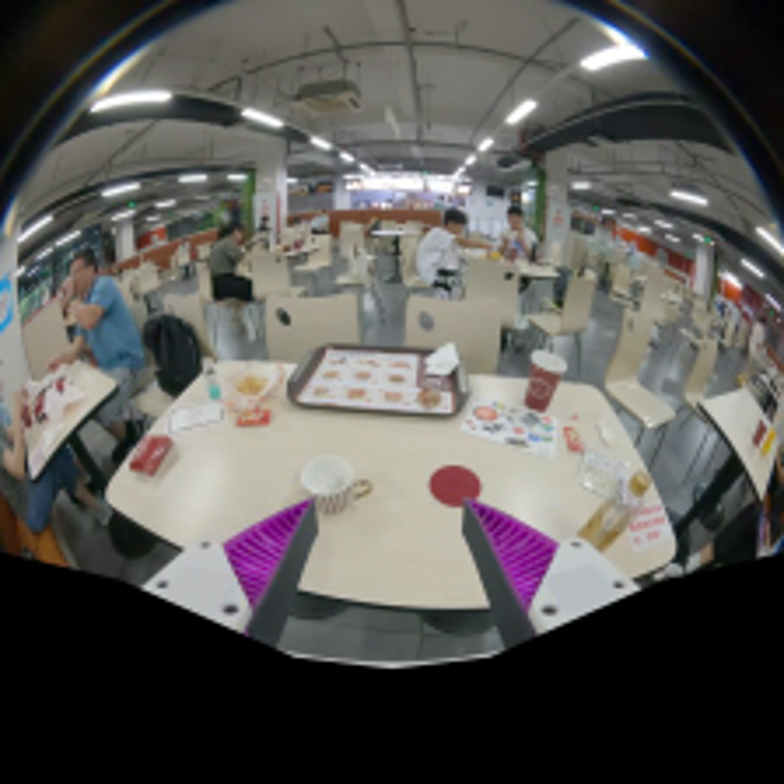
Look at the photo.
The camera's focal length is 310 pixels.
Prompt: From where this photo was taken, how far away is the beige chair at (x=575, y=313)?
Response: 179 cm

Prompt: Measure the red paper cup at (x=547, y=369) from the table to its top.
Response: 13 cm

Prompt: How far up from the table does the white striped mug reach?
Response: 6 cm

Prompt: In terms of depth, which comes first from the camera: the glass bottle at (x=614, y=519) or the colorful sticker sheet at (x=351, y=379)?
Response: The glass bottle

